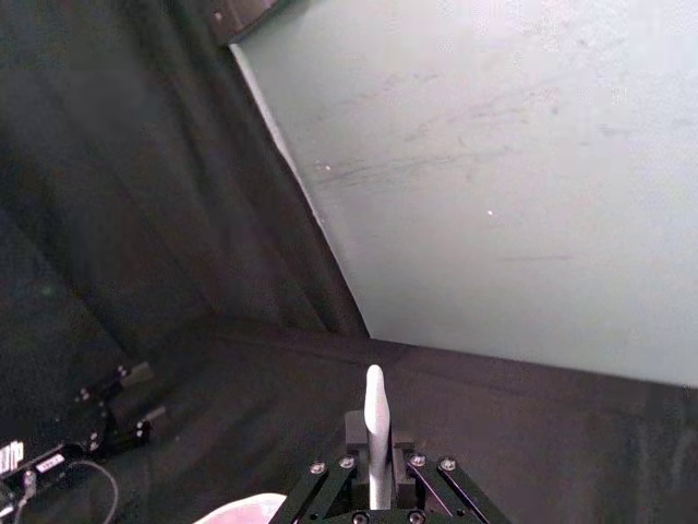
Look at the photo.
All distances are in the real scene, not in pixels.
The distance of the point at <557, 127> from the point at <296, 82> is about 48.3 centimeters.
Seen from the camera, the point at <357, 255> lies at a depth of 98.6 centimeters.
In this image, the depth of the point at <536, 480> is roughly 32.7 centimeters.
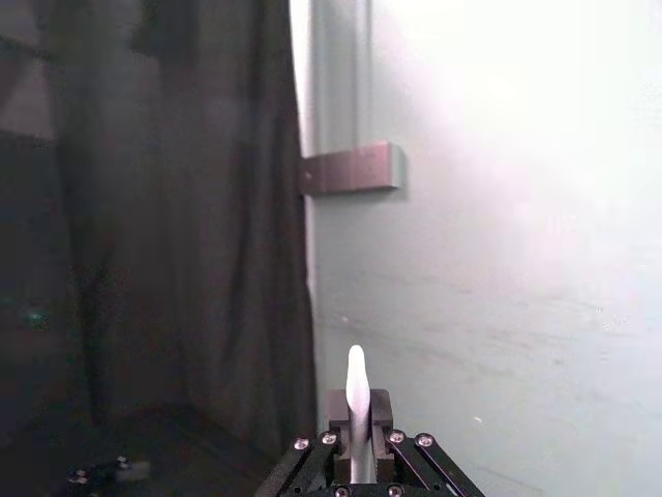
The distance of the point at <98, 107> from the point at <517, 107> is about 76.2 centimeters.
Seen from the camera, the point at <248, 67> lies at a depth of 92.5 centimeters.
In this image, the depth of the point at <36, 81> is roughly 71.4 centimeters.
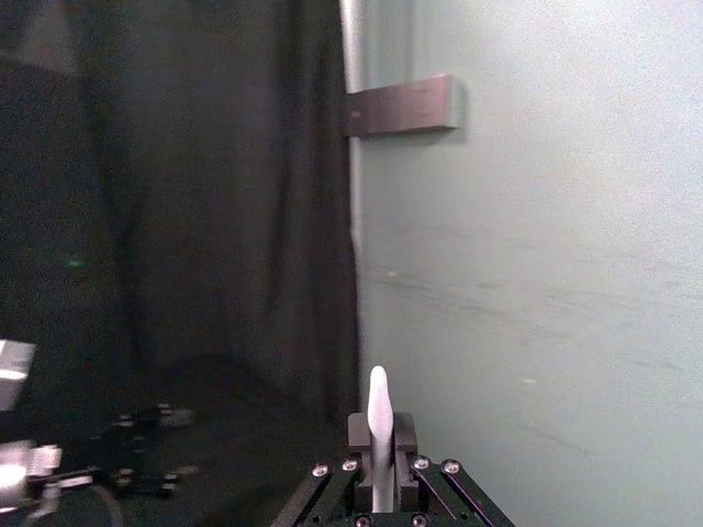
The distance of the point at <149, 102> from the point at <266, 506> is about 69.8 centimeters.
Seen from the camera, the point at <149, 102> lies at a depth of 78.4 centimeters.
In this image, the depth of the point at <74, 313> is roughly 79.5 centimeters.
